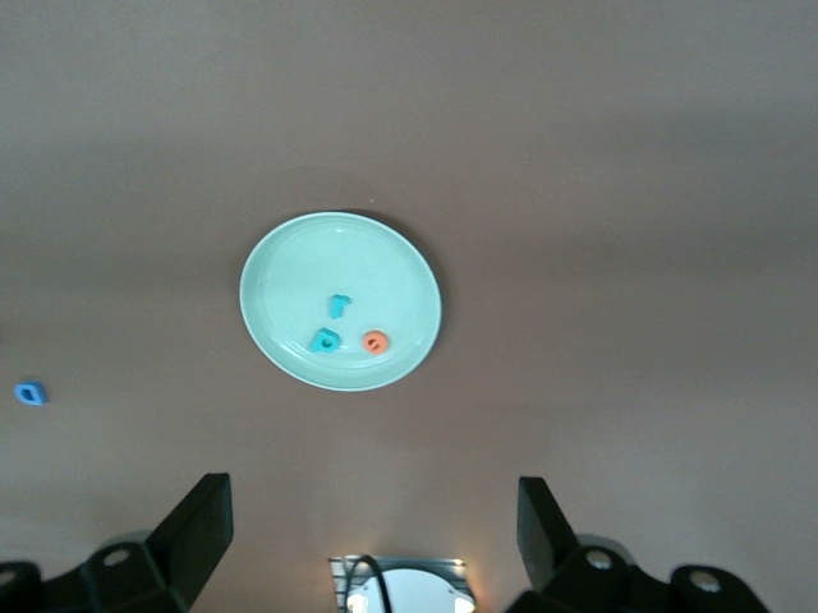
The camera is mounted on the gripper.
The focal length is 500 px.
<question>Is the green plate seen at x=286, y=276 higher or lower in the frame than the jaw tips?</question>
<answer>In the frame, the green plate seen at x=286, y=276 appears higher than the jaw tips.</answer>
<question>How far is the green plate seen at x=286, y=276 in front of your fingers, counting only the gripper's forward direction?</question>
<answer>Projected onto the approach axis, the distance from the fingertips to the green plate seen at x=286, y=276 comes to 33.8 centimetres.</answer>
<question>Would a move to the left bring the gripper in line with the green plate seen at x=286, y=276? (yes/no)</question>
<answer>Yes</answer>
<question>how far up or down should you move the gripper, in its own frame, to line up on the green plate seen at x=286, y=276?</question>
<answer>The up/down offset of the green plate seen at x=286, y=276 from the tool axis, in the end effector's frame, is 5.3 centimetres up.</answer>
